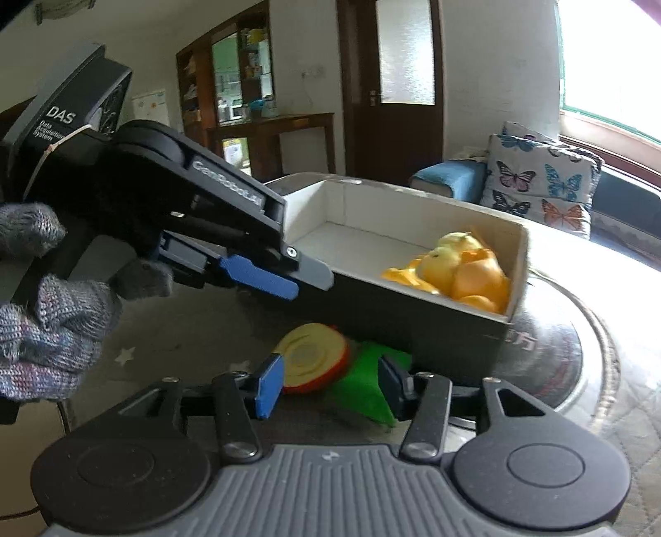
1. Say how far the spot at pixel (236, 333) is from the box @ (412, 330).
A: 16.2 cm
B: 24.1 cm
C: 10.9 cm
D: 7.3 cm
A
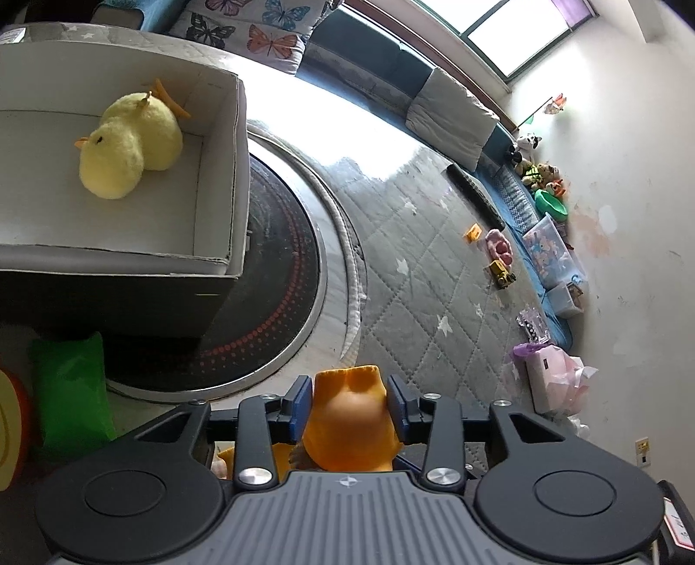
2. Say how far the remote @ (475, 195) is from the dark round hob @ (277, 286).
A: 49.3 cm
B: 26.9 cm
A
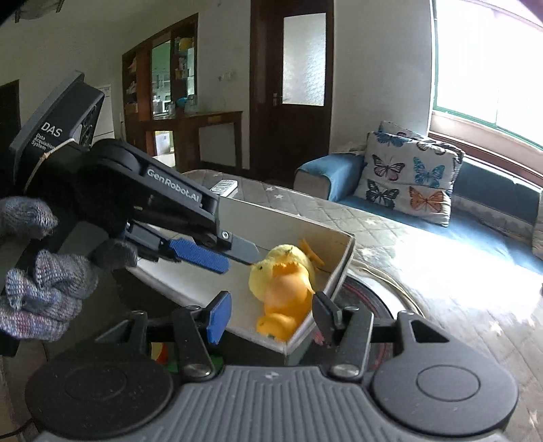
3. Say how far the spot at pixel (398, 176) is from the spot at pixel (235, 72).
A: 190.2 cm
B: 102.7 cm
A
